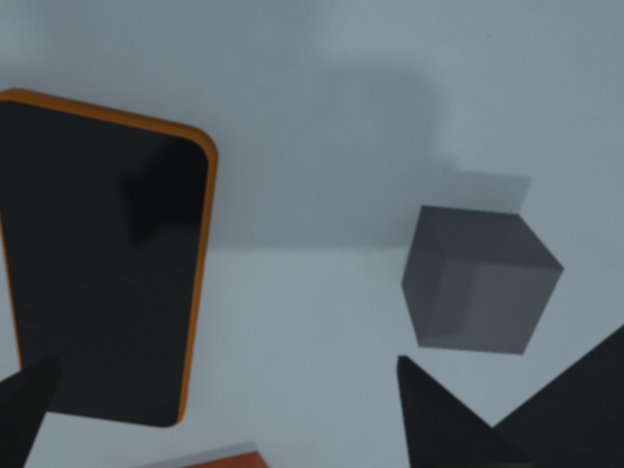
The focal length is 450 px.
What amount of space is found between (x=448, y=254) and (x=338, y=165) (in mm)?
48

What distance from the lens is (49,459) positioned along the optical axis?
23.9 centimetres

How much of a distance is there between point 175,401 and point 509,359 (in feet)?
0.499

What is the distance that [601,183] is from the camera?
6.26 inches

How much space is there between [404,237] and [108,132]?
108 mm

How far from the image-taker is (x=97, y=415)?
20.9 centimetres

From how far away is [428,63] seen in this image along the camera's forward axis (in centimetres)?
13.8

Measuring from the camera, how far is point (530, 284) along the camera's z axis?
0.136 m

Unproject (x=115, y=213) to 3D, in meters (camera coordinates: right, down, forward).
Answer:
(-0.068, -0.007, 0.155)

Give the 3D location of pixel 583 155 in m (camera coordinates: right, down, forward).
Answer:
(0.092, -0.027, 0.154)

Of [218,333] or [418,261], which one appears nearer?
[418,261]

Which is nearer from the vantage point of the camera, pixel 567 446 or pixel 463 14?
pixel 463 14

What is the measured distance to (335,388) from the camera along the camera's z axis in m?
0.212

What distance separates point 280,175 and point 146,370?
10.6 cm

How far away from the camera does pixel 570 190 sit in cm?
16.0

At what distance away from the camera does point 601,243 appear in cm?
17.2

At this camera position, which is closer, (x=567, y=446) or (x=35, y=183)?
(x=35, y=183)
